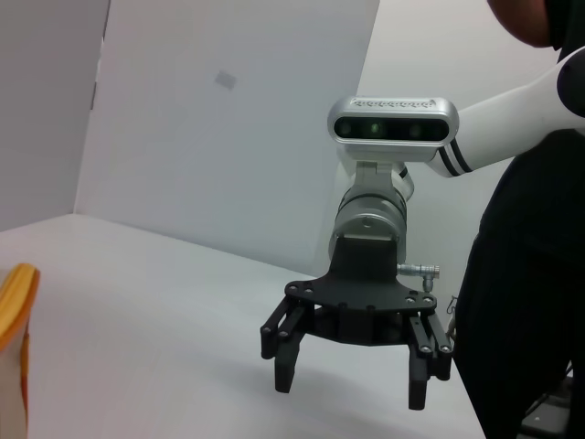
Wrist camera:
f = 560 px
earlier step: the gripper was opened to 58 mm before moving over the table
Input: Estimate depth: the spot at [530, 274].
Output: 82.4 cm
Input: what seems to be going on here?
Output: a robot arm working over a table
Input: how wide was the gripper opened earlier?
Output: 58 mm
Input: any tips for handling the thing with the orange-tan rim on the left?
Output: approach it slowly and grip it gently so it doesn't get knocked over.
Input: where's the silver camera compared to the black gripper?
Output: the silver camera is mounted above the black gripper.
